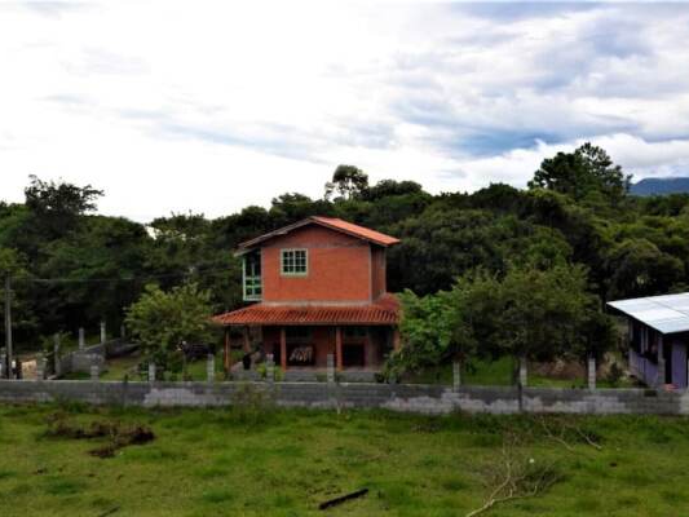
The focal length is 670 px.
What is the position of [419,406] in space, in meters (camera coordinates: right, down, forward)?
(2.04, 4.03, 18.26)

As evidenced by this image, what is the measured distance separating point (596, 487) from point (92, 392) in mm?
14049

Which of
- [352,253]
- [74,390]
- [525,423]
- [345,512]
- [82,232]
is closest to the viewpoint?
[345,512]

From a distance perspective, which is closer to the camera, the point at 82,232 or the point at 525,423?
the point at 525,423

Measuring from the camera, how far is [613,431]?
645 inches

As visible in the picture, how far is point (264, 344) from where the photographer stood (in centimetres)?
2642

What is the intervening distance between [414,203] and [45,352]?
1032 inches

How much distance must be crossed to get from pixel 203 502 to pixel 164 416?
7.00m

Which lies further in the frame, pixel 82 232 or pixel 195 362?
pixel 82 232

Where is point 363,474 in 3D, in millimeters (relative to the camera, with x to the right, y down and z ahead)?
(390, 4359, 13522)

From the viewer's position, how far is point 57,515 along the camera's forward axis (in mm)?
11649

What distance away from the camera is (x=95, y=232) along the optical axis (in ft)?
115

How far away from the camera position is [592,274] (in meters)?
40.1

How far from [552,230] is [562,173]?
35.5 m

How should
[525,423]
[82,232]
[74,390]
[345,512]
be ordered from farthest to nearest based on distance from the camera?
[82,232] → [74,390] → [525,423] → [345,512]

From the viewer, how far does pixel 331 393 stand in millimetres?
18721

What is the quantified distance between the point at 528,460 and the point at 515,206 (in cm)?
3139

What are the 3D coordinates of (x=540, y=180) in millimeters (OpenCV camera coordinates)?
(21260, -8460, 72587)

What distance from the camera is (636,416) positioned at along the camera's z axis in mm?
17120

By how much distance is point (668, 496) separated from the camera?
39.4 feet

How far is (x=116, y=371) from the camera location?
26.2 m

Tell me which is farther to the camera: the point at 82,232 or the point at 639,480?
the point at 82,232

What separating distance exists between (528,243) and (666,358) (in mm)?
13306
